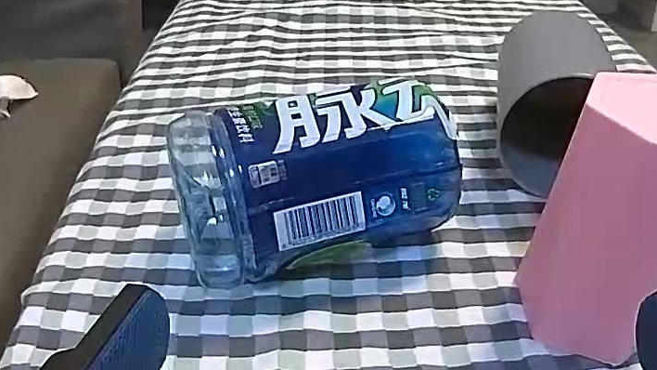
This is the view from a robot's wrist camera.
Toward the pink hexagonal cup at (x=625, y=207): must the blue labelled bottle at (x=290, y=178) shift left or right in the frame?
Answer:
Right.
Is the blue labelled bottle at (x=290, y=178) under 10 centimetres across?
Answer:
Yes.
